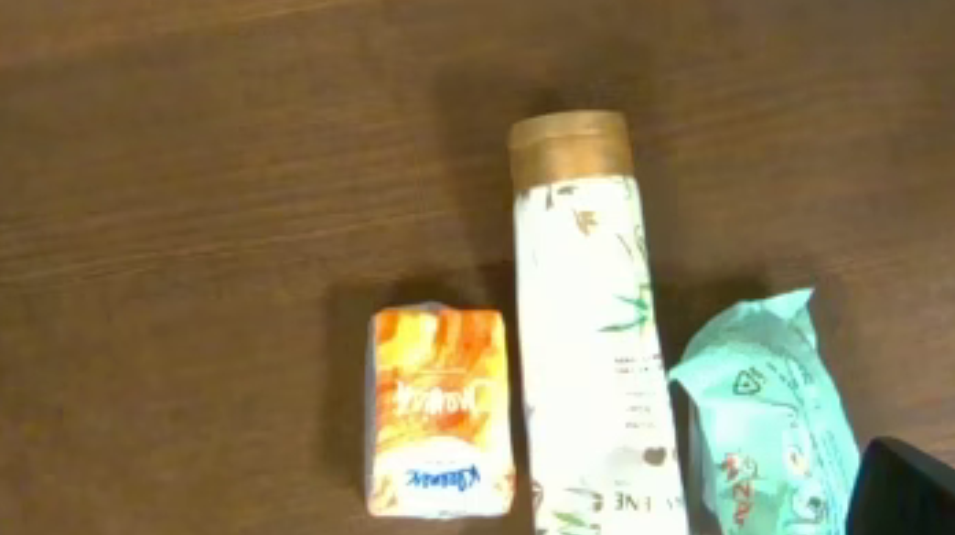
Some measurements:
Operator: How far to the left or right of where the gripper is pointing is the teal packet at (x=772, y=462)?
Robot: The arm's lateral step to align the jaws with the teal packet at (x=772, y=462) is 12.6 cm right.
Operator: Lateral offset direction of the small orange packet at (x=443, y=470) relative to the TCP: left or right?
Robot: Aligning the TCP with the small orange packet at (x=443, y=470) requires a shift to the right.
Operator: Still short of the small orange packet at (x=443, y=470) after the jaws advance 10 cm straight ahead?
Robot: Yes
Operator: how far ahead along the gripper direction is the teal packet at (x=772, y=462)
Robot: Depth-wise, along the approach, the teal packet at (x=772, y=462) lies in front of the fingers by 16.7 cm.
